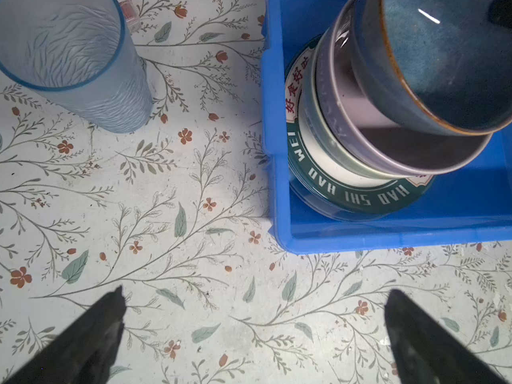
Swinging the camera left or right: which one points it more away from the green lettered plate at (357, 198)? left
The green lettered plate at (357, 198) would vanish from the frame earliest under a pan in which direction, left or right? left
